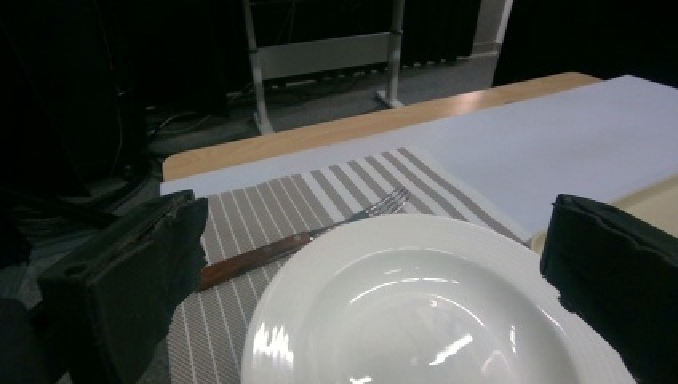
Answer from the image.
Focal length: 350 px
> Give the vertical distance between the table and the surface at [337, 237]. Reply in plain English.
It's 33 millimeters up.
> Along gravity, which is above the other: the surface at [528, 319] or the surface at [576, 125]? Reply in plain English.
The surface at [528, 319] is higher.
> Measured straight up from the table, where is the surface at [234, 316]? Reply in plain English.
Its height is 0 millimeters.
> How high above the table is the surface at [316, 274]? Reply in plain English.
It's 29 millimeters up.
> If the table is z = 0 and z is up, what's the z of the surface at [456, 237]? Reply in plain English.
It's 32 millimeters up.
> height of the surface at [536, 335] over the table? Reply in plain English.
It's 20 millimeters up.
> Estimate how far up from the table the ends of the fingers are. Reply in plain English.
The tips are 145 millimeters up.
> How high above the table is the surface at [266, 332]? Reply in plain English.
Its height is 32 millimeters.
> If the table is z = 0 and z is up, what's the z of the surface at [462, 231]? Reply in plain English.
It's 34 millimeters up.
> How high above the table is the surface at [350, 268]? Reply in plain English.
It's 24 millimeters up.
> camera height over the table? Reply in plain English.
The camera is at 221 millimeters.
